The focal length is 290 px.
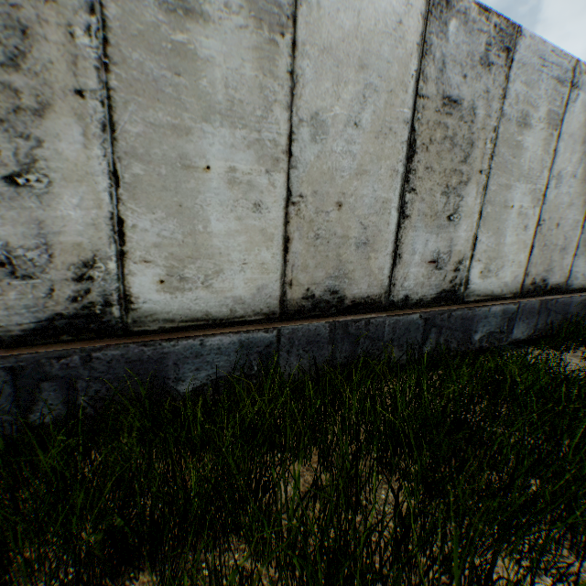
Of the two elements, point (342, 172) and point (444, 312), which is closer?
point (342, 172)

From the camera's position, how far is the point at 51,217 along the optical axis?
5.92ft

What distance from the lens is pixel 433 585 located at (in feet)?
4.37

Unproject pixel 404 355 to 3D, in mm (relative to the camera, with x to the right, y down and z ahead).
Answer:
(1296, 731, 3414)

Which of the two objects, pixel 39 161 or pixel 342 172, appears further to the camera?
pixel 342 172

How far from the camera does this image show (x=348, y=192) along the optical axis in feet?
8.64

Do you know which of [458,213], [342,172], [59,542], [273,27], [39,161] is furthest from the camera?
[458,213]

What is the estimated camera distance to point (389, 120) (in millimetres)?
2633

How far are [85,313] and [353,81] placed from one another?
271cm

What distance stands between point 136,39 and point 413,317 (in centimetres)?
332

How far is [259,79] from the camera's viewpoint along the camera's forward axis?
211 cm

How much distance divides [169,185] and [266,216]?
738mm

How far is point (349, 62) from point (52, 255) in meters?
2.60

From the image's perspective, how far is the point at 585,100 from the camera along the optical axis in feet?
12.3

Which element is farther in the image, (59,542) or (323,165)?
(323,165)

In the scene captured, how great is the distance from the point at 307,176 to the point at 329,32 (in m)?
1.05

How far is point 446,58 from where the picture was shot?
2.73m

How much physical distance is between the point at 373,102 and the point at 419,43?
70 cm

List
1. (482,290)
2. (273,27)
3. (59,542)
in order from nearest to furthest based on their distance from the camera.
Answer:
(59,542) → (273,27) → (482,290)

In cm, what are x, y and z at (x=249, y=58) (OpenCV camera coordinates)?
(-30, -164, 205)

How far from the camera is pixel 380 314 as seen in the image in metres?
3.12

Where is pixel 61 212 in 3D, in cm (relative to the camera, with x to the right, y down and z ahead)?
(-143, -50, 182)

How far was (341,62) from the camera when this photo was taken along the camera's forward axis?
2328 mm
